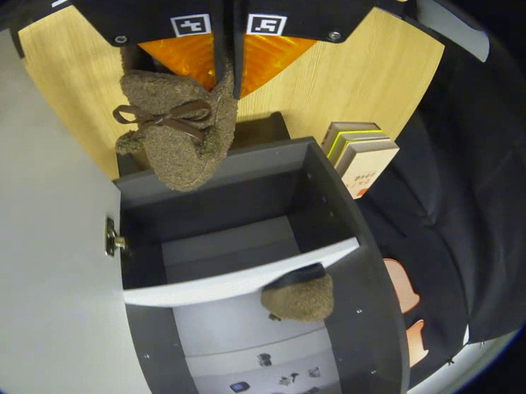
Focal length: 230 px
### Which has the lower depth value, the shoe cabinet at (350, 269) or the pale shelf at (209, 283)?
The pale shelf.

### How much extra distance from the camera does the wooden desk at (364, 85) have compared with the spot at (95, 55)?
0.239 m.

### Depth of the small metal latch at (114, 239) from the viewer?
0.262 m.

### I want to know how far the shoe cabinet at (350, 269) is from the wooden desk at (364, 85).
0.445 m.

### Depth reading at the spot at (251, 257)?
0.569 m.

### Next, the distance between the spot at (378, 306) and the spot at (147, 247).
0.450 m.

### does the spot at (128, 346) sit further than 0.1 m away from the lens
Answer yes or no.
Yes.

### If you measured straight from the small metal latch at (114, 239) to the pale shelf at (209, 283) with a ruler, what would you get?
0.146 m.

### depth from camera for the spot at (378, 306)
0.267 m.

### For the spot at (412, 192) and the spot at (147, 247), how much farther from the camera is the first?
0.625 m.

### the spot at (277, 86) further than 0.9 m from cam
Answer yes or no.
No.

